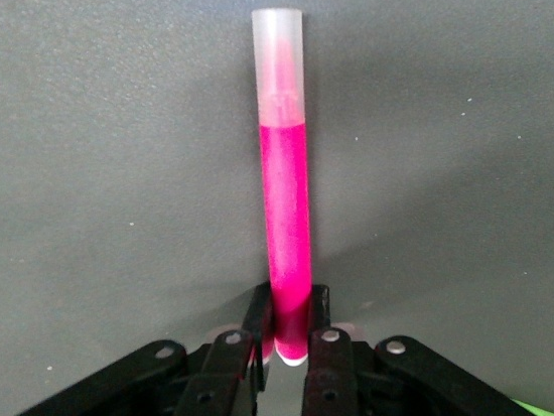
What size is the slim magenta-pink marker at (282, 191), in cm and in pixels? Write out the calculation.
Actual span ≈ 12.4 cm
Opposite edges: (276, 10), (289, 364)
Span in the image = √((289 − 276)² + (364 − 10)²) = 354 px
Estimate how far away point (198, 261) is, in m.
0.15
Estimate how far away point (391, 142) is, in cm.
14.4
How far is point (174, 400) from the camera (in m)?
0.11
